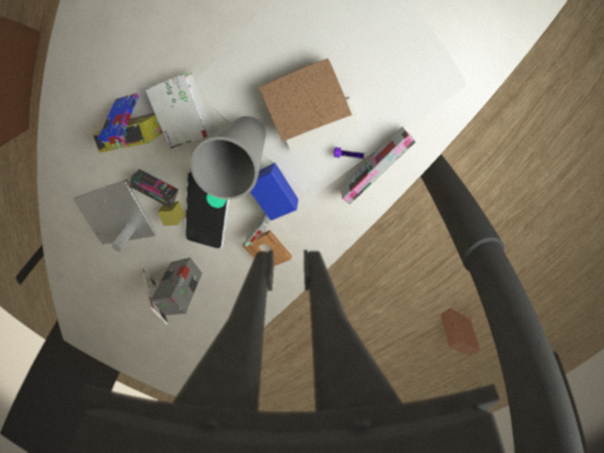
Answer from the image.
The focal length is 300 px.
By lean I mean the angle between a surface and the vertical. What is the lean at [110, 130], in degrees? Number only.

33

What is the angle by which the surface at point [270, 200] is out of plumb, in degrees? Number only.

90

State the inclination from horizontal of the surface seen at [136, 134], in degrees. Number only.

0

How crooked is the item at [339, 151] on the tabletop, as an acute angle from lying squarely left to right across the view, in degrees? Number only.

5

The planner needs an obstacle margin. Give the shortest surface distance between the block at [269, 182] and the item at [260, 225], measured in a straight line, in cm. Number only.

0.9

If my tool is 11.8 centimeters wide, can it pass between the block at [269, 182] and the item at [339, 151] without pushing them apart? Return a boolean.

False

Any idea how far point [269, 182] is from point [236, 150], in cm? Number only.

6.6

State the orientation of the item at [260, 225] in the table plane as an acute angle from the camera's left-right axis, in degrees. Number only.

53

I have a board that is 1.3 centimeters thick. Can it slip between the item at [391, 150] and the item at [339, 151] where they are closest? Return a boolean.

False

